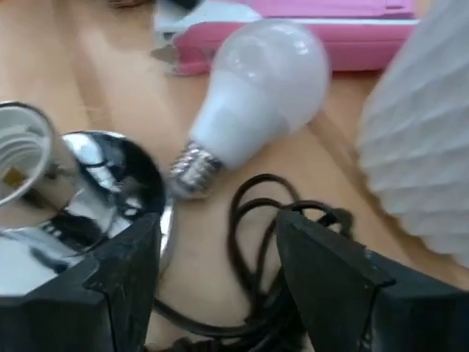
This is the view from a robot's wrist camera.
Q: If you swept your gaze across the photo from one side edge to the other, which edge, right or left, should you start from to reach the pink stapler as early as possible?
A: right
Q: Which way should the camera pan to bring the pink stapler to the middle of the frame: right or left?
A: right
